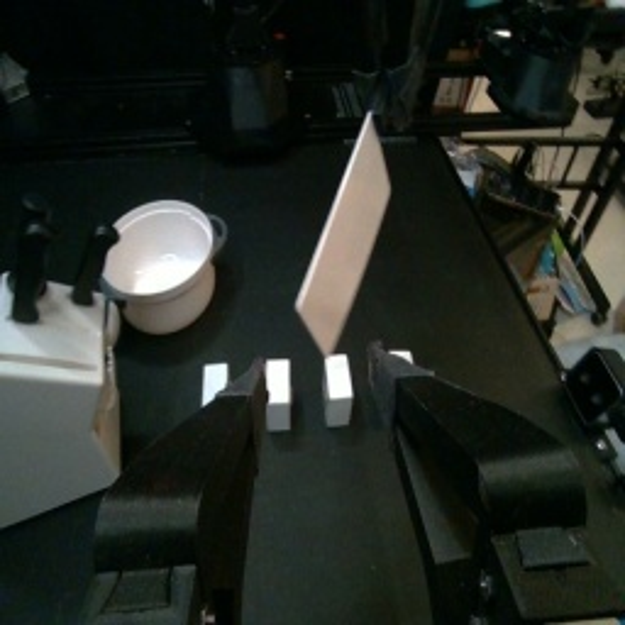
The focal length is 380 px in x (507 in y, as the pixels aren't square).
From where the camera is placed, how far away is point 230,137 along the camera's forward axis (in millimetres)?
551

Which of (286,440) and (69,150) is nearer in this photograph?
(286,440)

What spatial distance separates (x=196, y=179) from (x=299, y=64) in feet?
0.980

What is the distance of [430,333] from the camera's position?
0.416m

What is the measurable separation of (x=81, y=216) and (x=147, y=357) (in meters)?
0.212

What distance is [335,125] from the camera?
1.988 feet

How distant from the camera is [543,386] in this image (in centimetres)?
38.5

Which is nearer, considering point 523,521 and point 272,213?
point 523,521

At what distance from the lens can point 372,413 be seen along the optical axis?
0.365 meters

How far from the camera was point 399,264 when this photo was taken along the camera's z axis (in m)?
0.469

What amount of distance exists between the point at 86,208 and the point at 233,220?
0.639 ft

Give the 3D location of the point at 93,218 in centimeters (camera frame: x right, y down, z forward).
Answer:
(-28.3, -9.4, 49.0)

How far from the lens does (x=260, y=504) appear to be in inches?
12.53

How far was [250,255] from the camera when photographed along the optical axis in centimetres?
46.7

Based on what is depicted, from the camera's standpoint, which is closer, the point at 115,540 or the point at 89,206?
the point at 115,540

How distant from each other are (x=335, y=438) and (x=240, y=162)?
0.352 metres

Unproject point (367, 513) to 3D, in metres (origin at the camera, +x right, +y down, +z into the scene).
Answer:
(0.045, 0.124, 0.319)
